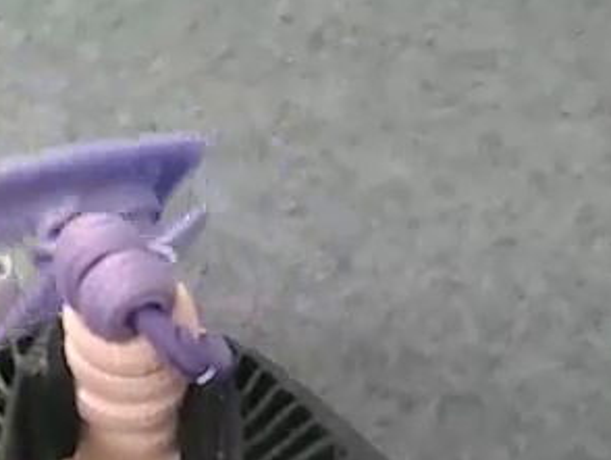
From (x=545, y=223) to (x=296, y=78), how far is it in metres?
0.115

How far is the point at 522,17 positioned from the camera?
1.388ft

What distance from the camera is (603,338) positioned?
1.137ft

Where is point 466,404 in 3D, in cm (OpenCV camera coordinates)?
(5.3, 5.8, 32.8)

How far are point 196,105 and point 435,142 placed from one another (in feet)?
0.320

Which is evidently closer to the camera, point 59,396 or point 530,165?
point 59,396

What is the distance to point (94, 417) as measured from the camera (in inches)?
4.83

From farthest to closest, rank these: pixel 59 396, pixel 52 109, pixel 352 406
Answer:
pixel 52 109
pixel 352 406
pixel 59 396

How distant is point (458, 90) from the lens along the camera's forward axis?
0.398 m

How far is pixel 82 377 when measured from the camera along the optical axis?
0.400 feet

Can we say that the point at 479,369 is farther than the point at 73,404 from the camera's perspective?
Yes

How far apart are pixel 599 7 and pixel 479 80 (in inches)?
2.87

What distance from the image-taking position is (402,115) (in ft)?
1.276

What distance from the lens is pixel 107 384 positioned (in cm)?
12.0

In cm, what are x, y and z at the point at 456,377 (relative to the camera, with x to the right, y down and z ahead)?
(5.1, 5.0, 33.3)

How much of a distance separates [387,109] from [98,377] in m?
0.284

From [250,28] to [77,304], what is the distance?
30.4cm

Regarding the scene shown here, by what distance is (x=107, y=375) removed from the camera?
4.74 inches

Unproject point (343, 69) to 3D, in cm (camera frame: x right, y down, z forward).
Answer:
(1.6, -6.8, 39.9)

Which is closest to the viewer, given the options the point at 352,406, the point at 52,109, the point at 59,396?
the point at 59,396

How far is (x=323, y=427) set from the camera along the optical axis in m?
0.111

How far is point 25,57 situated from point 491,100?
19.6 centimetres
